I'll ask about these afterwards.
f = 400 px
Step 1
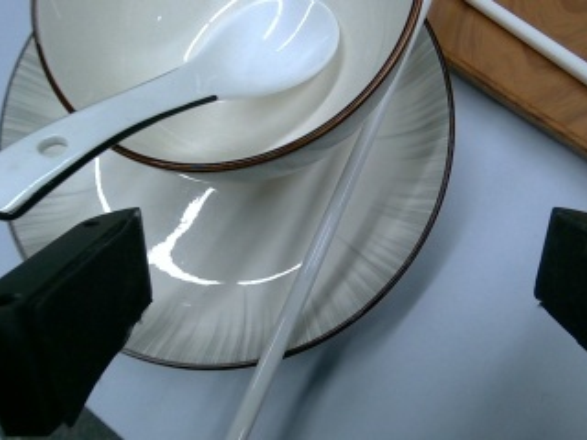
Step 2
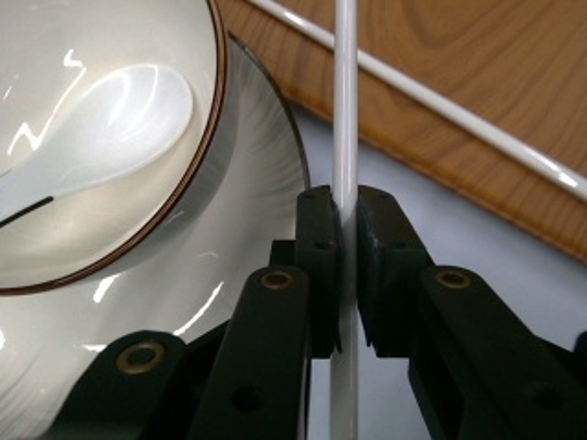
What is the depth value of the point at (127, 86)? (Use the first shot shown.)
14.5 centimetres
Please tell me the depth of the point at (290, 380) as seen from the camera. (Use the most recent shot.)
5.3 centimetres
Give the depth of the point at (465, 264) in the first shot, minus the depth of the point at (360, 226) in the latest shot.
6.6 centimetres
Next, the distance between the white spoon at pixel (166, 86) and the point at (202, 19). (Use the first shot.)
5.2 centimetres
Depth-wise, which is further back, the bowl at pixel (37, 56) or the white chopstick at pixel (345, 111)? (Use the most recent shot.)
the bowl
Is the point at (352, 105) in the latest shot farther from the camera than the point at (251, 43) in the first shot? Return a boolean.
false
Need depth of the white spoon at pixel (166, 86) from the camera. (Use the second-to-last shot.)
12.4 centimetres
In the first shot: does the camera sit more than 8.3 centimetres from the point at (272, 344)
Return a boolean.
true
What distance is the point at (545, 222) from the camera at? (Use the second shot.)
15.7 centimetres
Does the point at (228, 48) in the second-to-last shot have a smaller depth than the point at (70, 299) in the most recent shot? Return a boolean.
true
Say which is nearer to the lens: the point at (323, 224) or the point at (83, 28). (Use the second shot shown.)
the point at (323, 224)
